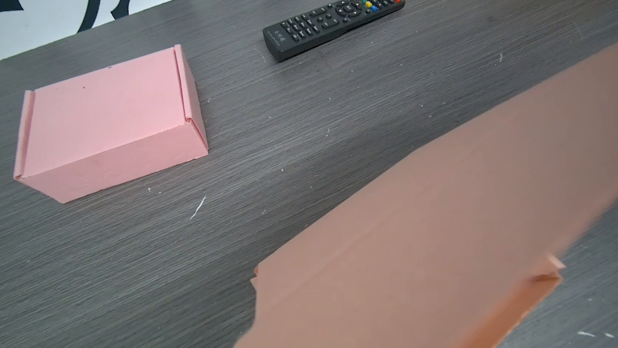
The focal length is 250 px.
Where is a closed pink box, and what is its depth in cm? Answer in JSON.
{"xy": [110, 122], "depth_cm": 22.1}
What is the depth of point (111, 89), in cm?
23.7
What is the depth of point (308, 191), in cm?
22.3
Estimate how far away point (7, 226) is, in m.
0.239
